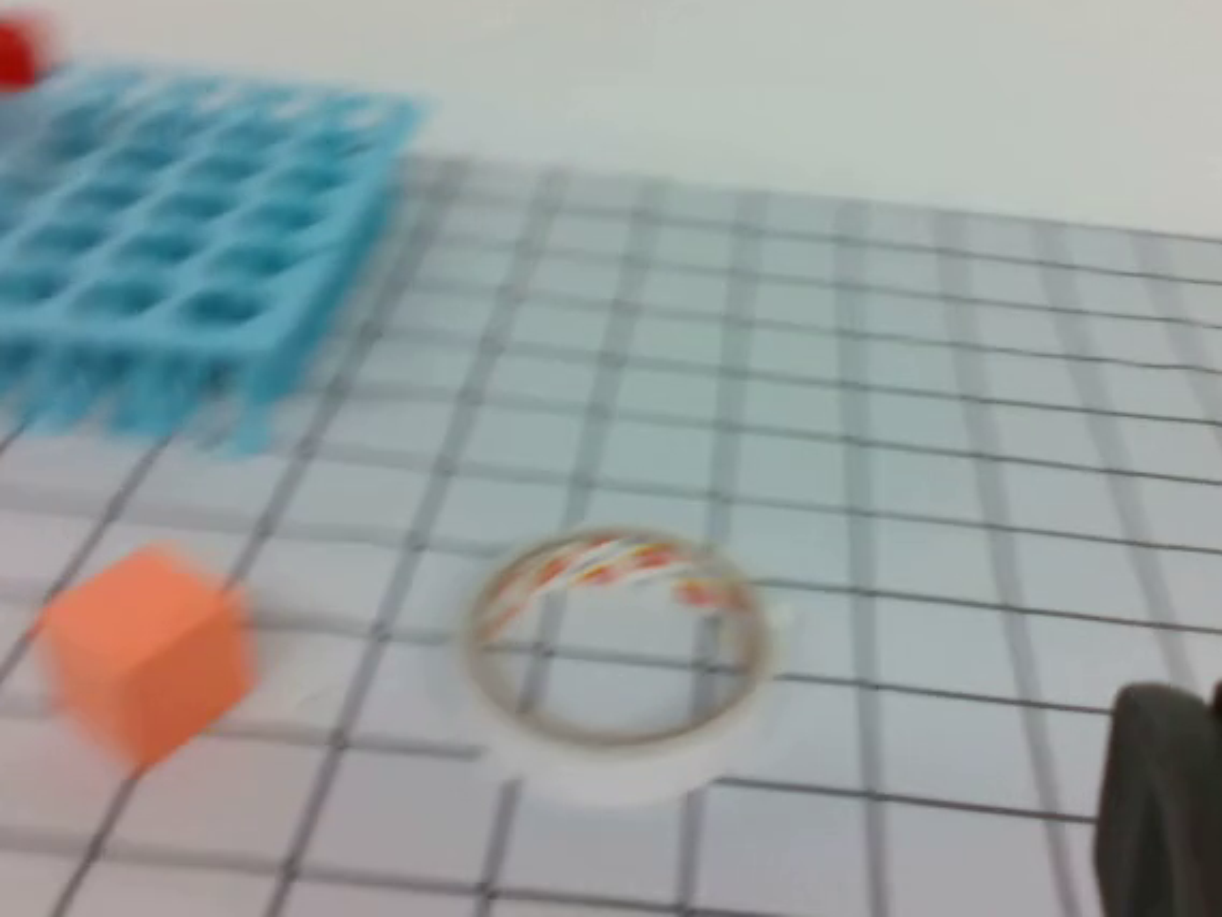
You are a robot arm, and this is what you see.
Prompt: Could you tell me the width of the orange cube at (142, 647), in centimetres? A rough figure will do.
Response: approximately 5 cm

